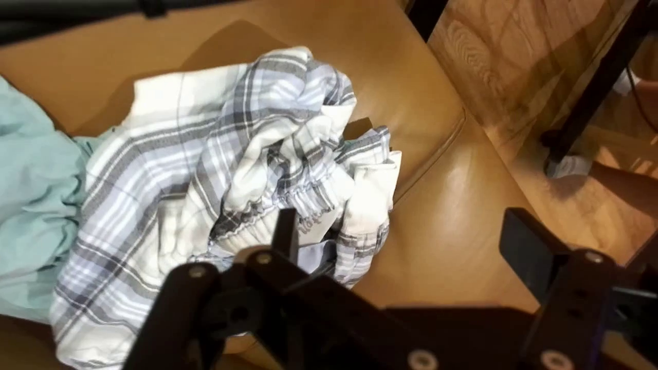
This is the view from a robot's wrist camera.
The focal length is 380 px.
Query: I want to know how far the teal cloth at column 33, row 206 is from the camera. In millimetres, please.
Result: 282
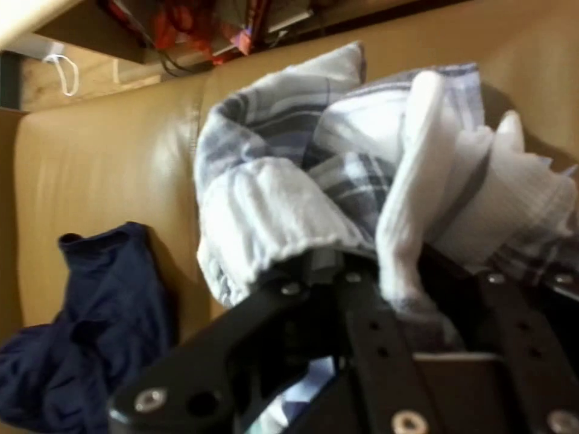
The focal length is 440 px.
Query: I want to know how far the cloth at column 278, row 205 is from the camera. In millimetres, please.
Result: 135
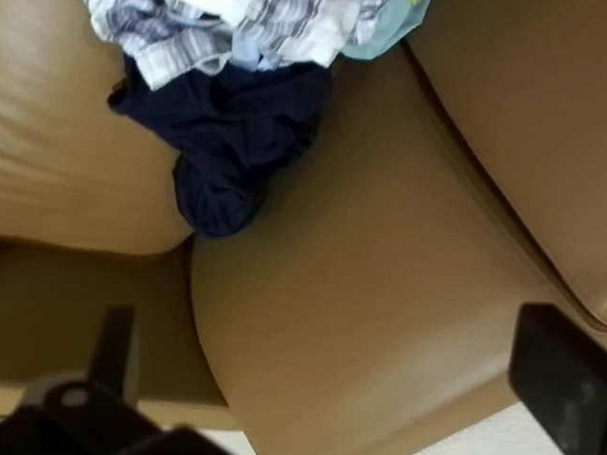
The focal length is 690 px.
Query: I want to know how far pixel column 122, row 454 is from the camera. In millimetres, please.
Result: 90
